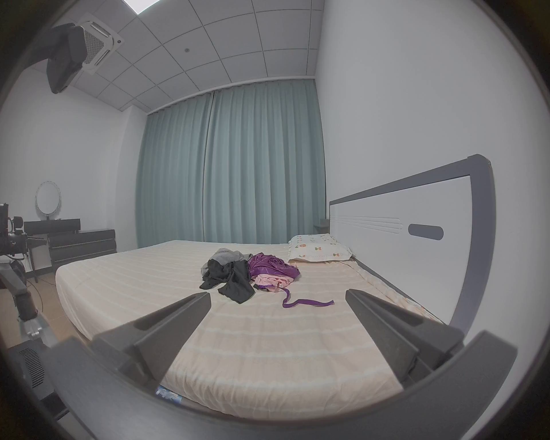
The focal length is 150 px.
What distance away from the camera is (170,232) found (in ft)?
6.890

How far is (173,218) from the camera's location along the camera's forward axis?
208.0 centimetres

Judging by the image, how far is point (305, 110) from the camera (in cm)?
181.6

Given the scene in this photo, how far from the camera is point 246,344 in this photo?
306 mm

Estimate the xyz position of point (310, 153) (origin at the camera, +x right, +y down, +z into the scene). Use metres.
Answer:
(0.477, -0.891, 1.851)

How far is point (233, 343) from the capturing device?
0.305 meters

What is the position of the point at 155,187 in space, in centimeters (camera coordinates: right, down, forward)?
(-205.4, -56.7, 210.6)

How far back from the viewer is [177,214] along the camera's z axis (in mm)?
2069

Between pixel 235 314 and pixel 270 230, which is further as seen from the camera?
pixel 270 230

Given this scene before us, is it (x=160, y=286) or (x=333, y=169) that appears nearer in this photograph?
(x=160, y=286)

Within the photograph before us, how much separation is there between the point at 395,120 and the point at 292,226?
5.238 feet

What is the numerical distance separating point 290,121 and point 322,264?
1.931m

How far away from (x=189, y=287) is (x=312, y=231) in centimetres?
160.4

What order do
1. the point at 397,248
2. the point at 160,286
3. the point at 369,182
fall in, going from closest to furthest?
the point at 397,248 → the point at 160,286 → the point at 369,182

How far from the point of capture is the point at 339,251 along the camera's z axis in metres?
0.949

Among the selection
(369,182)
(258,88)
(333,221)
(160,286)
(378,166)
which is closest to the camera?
(160,286)

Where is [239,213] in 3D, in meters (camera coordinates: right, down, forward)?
(-0.474, -0.096, 1.970)

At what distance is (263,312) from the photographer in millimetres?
447

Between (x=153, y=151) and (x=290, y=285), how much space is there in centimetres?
312.6

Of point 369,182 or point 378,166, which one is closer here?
point 378,166

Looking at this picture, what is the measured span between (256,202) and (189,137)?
157.9 cm

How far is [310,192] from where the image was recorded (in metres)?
1.883

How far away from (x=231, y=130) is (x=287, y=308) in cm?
228.8
